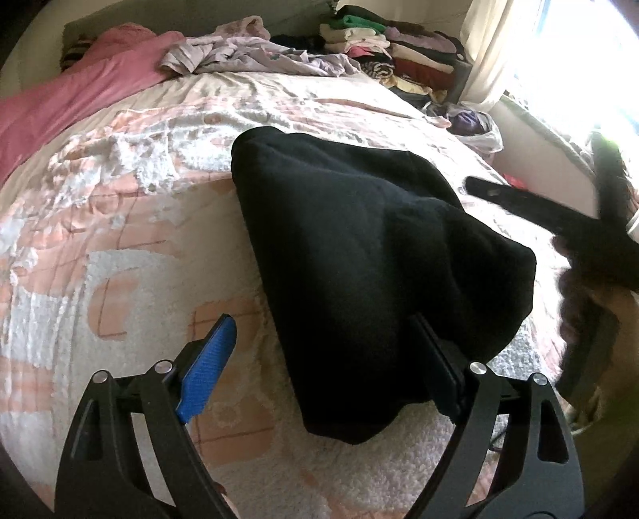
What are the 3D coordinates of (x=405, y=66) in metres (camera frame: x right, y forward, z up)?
(0.544, 1.147, 1.189)

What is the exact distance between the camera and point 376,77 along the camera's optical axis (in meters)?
1.146

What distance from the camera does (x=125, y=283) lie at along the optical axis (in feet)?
0.452

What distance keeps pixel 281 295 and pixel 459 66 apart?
6.461 ft

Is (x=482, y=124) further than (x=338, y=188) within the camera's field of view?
Yes

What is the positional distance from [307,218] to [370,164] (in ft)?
0.379

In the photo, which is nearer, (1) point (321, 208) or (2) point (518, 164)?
(1) point (321, 208)

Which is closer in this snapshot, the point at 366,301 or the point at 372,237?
the point at 366,301

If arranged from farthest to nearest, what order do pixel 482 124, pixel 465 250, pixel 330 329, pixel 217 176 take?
pixel 482 124 > pixel 217 176 > pixel 465 250 > pixel 330 329

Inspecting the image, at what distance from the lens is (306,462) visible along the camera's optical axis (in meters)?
0.096

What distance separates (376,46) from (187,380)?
1687 millimetres

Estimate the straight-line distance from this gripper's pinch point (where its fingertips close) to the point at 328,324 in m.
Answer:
0.031

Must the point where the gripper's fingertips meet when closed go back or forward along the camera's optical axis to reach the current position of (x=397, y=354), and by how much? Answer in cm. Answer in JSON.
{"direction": "back", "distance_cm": 3.4}

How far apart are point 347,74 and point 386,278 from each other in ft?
2.990

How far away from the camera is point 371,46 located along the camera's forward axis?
106.1cm

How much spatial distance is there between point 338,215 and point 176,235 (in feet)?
0.426

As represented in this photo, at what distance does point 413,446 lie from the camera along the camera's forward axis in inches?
4.19

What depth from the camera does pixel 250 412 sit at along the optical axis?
111mm

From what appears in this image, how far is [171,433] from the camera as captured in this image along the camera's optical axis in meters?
0.040

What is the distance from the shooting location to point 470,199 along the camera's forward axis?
30.3cm

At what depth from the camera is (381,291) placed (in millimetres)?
114

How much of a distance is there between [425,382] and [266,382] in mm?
87

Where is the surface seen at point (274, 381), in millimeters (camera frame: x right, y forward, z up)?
(-25, 125, -73)

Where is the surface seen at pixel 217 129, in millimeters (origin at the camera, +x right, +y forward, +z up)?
(-140, 287, 171)

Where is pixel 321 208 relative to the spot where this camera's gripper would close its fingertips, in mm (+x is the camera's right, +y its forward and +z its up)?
(2, 9, 61)

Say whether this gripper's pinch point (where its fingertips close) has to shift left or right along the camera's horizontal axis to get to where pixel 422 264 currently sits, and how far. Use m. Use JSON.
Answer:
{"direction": "right", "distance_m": 0.057}

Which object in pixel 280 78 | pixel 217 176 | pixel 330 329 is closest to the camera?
pixel 330 329
